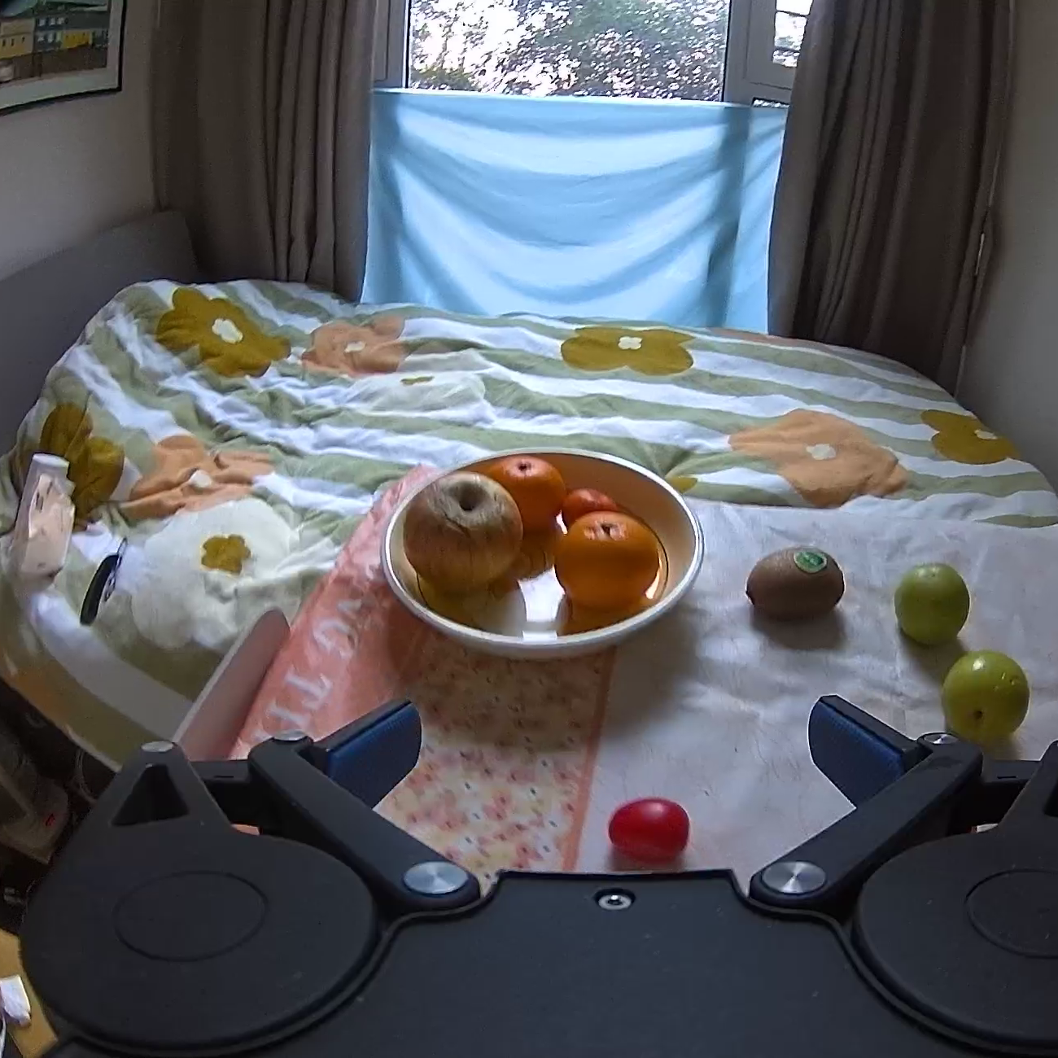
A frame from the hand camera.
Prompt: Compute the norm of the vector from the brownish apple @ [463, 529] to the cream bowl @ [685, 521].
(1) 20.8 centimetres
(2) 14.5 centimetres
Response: (2) 14.5 centimetres

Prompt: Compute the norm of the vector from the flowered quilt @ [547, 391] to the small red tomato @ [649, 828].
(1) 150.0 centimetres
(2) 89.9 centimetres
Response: (2) 89.9 centimetres

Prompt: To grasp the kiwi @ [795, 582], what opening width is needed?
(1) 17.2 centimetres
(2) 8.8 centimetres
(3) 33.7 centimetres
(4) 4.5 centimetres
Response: (4) 4.5 centimetres

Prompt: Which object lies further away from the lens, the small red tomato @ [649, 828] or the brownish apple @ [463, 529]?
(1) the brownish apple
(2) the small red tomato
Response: (1) the brownish apple

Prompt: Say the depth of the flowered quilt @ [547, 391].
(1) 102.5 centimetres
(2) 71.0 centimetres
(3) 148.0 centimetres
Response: (1) 102.5 centimetres

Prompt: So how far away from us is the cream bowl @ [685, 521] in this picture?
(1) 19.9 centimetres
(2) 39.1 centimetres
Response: (2) 39.1 centimetres

